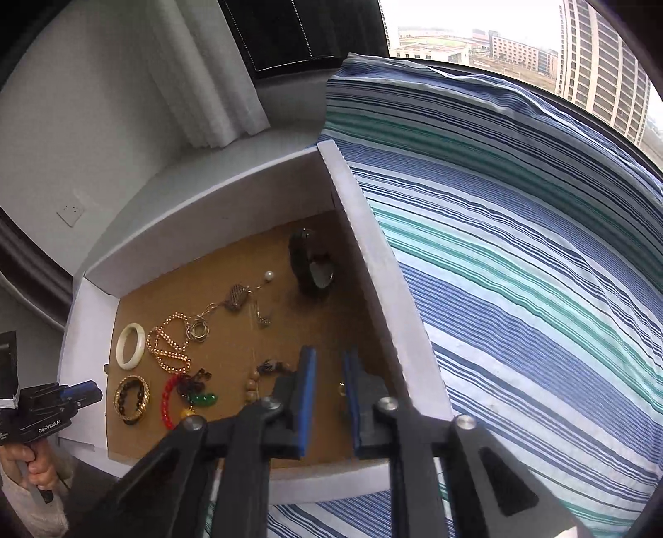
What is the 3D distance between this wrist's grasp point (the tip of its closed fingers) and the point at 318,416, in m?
0.116

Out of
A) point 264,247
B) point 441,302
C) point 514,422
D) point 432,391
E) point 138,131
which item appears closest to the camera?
point 432,391

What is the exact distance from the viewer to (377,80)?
32.7cm

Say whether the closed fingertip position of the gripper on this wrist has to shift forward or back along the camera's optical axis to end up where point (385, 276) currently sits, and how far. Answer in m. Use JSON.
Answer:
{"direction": "forward", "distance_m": 0.025}

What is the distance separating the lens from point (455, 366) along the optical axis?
0.674 ft

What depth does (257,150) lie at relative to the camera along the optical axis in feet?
1.660

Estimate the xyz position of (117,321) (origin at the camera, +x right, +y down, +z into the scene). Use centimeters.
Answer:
(-39.2, 6.7, 35.0)

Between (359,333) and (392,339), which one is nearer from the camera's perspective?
(392,339)

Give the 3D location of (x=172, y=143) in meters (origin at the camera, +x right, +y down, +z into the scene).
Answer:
(-0.551, -0.506, 0.672)

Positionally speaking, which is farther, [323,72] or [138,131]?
[138,131]

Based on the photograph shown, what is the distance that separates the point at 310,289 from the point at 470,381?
0.605ft

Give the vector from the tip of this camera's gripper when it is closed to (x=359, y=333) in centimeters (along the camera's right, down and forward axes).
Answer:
(2.9, 1.0, 11.3)

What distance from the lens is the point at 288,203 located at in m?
0.313

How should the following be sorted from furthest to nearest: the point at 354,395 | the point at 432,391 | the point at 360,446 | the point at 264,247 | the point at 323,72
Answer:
the point at 323,72 > the point at 264,247 > the point at 432,391 > the point at 354,395 > the point at 360,446

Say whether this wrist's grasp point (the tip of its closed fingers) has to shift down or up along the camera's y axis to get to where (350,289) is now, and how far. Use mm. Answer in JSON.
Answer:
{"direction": "up", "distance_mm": 33}

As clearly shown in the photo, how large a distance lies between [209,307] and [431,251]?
281 mm

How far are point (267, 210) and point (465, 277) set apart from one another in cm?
25.4

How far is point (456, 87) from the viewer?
264 mm

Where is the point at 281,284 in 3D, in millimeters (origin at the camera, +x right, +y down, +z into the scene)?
(-54, -2, 294)

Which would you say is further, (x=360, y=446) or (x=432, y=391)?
(x=432, y=391)

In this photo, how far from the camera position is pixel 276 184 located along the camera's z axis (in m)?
0.283

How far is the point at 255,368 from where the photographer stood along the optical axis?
248 mm

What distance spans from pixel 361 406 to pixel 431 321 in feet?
0.580

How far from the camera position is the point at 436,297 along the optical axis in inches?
9.59

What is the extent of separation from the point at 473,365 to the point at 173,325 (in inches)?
14.42

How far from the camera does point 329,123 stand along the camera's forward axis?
1.430 feet
